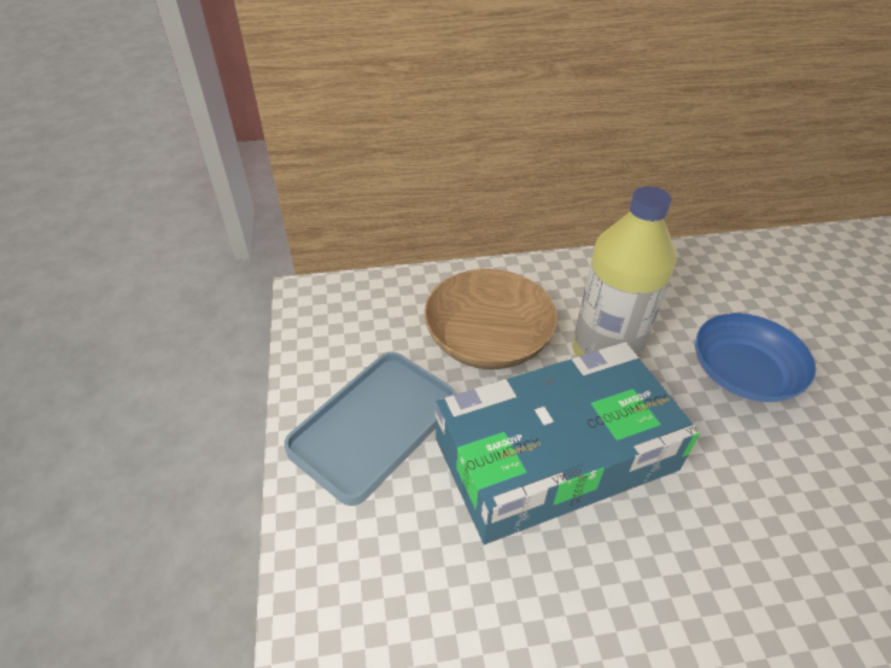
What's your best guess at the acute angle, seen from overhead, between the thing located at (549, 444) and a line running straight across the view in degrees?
22
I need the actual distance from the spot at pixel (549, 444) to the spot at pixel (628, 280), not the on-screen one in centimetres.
15.2
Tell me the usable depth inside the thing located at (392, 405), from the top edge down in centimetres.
0.9
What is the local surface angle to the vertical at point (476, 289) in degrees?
34
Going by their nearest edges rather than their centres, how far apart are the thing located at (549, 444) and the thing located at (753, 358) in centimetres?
7.1
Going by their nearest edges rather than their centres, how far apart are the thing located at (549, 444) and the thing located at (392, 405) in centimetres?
0.7
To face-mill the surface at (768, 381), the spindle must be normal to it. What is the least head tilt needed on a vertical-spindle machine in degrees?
0
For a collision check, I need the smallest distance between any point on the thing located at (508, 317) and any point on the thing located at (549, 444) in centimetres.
3.1
